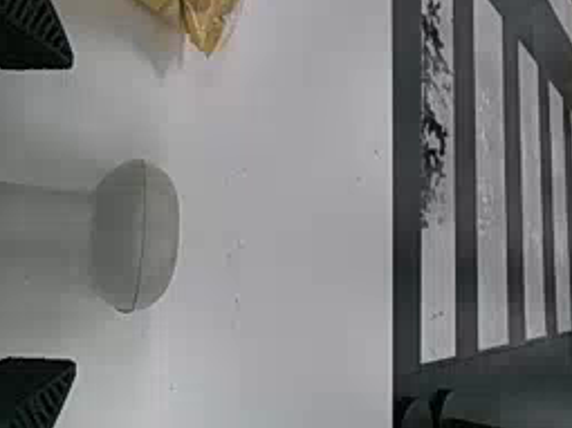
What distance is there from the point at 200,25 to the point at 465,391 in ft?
9.070

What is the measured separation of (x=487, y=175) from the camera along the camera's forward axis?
307.0cm

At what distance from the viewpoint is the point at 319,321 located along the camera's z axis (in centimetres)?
39.9

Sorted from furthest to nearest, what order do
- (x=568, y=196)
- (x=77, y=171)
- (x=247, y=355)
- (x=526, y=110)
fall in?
(x=568, y=196) > (x=526, y=110) > (x=247, y=355) > (x=77, y=171)

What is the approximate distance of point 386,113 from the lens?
50.2 cm

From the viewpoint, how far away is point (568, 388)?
14.608 ft

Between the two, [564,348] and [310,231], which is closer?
[310,231]

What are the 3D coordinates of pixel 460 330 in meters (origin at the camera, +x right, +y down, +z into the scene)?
(0.916, 0.615, 2.622)

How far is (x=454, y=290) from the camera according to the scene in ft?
8.459

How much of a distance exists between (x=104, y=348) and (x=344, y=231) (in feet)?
0.781

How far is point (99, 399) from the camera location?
0.827 feet

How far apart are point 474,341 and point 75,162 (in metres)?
2.864

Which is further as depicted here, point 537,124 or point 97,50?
point 537,124

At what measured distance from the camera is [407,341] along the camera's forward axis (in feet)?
7.027

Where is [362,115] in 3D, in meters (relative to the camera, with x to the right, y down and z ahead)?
(0.071, -0.093, 0.464)

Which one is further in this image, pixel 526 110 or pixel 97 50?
pixel 526 110

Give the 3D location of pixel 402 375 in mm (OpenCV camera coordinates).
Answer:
(492, 687, 2105)

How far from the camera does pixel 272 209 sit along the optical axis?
363 mm

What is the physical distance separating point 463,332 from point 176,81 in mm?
2644

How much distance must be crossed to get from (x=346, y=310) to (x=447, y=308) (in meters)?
2.238

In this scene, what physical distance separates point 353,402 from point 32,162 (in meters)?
0.329

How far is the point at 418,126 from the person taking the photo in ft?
7.709

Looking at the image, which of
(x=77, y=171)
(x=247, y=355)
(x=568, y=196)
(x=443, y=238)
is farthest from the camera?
(x=568, y=196)
